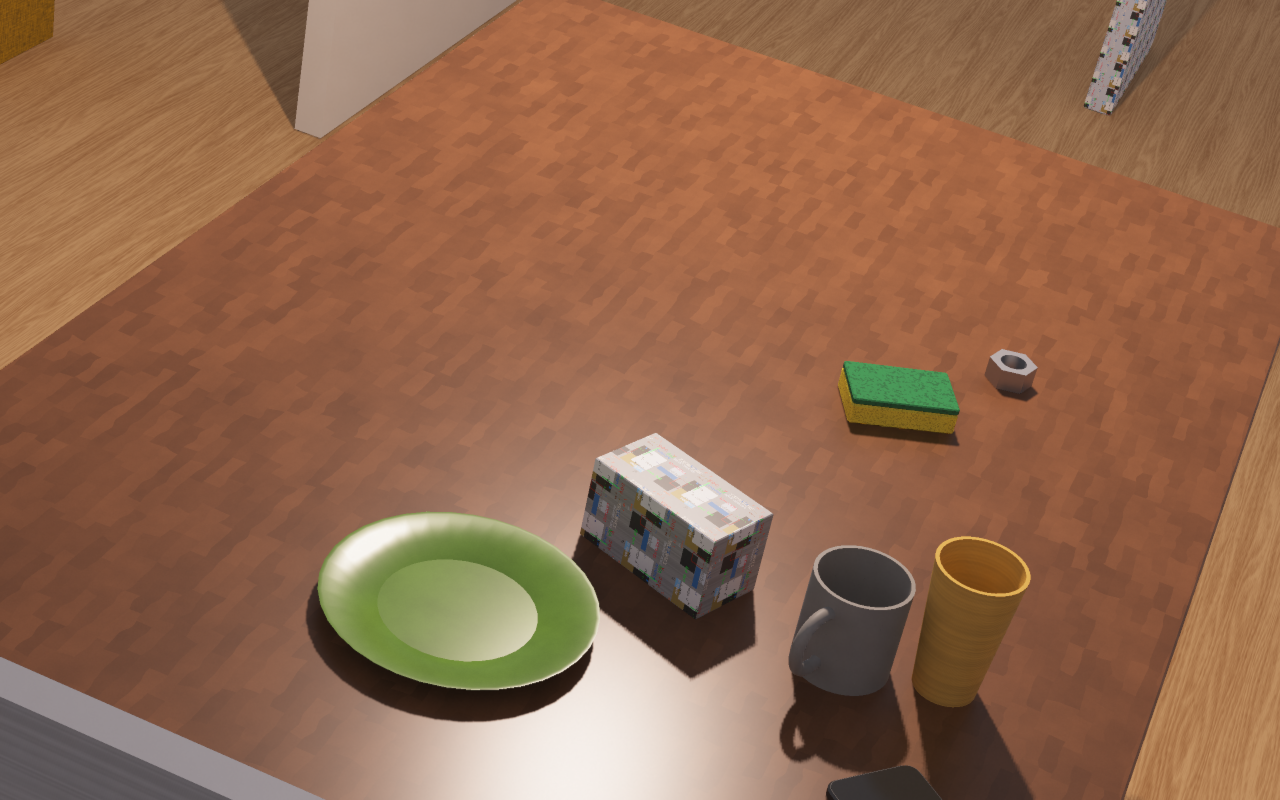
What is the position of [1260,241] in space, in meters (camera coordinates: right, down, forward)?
(0.664, -0.170, 2.420)

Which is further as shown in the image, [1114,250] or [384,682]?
[1114,250]

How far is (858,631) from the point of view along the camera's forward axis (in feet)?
5.281

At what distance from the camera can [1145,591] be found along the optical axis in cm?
182.3

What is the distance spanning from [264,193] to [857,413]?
597 mm

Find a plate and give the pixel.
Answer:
(458,600)

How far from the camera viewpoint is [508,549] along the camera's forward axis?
1696 mm

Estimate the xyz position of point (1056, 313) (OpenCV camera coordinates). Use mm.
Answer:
(405, -84, 2197)

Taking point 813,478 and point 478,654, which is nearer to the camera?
point 478,654

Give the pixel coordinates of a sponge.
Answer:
[898,397]

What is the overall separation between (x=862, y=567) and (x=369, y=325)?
521 mm

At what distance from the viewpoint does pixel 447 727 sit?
5.031 ft

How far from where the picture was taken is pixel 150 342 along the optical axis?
186.4 centimetres

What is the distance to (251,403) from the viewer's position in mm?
1816

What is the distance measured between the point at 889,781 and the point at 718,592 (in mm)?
210

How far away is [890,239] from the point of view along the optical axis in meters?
2.265

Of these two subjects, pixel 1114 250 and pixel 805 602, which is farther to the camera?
pixel 1114 250

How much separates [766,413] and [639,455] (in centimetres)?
25.1

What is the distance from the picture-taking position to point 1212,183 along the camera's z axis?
4.660 meters
